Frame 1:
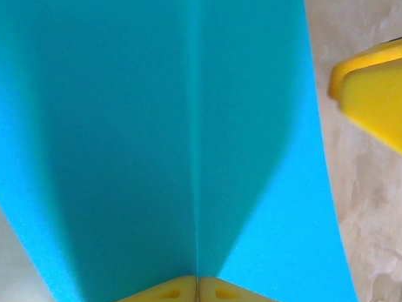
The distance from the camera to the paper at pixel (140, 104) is 4.9 inches.
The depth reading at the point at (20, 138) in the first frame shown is 3.9 inches.
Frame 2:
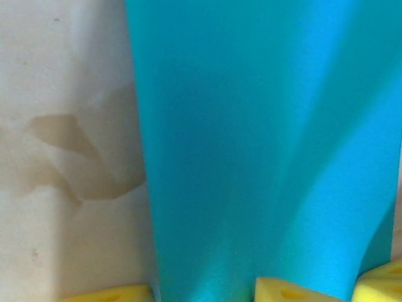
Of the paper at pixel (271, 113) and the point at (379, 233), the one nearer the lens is the paper at pixel (271, 113).
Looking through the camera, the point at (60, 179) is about 2.9 inches away.
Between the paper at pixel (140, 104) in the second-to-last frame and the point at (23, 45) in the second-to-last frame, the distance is 1.6 inches.
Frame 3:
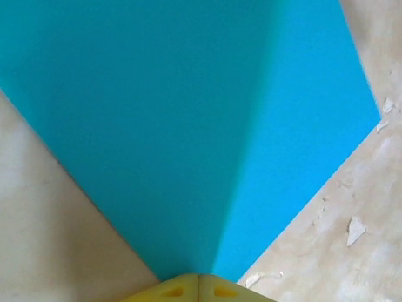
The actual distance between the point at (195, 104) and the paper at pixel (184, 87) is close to 0.2 inches.
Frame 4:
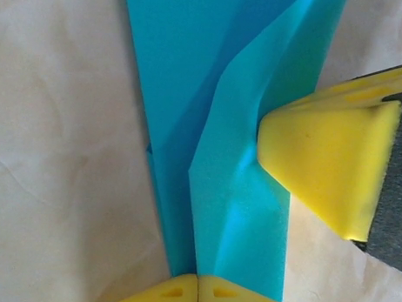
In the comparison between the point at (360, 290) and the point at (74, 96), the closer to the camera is the point at (74, 96).
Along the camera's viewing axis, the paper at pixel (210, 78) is 3.6 inches out.
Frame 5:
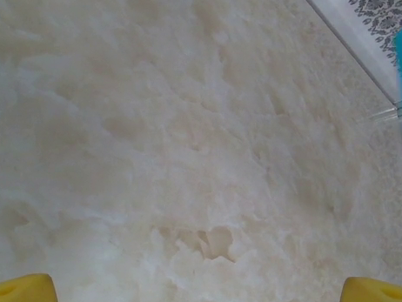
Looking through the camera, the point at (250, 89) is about 14.4 inches away.
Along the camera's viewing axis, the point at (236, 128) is 12.9 inches out.
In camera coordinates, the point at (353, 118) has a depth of 22.8 inches.
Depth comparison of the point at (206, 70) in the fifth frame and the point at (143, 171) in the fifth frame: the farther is the point at (206, 70) in the fifth frame.
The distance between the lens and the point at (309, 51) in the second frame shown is 3.7 inches.
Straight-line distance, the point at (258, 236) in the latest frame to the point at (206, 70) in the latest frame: 6.2 inches.
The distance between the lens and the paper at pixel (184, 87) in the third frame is 3.3 inches.
